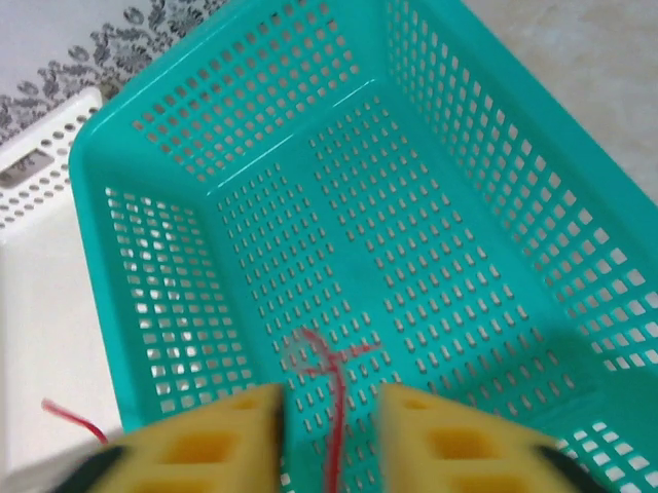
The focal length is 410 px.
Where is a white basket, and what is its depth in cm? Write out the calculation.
Position in the image: (53, 353)
Edge pixels: (60, 107), (60, 473)
Span in pixels = 473 - 107 = 366 px
Physical span ~ 31.9 cm
Distance = focal length * physical span / span in pixels = 410 * 31.9 / 366 = 35.7 cm
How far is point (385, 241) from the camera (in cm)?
29.3
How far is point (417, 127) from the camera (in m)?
0.30
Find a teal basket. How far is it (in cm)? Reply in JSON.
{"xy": [348, 169], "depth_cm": 31.9}
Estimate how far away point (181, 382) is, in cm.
24.6
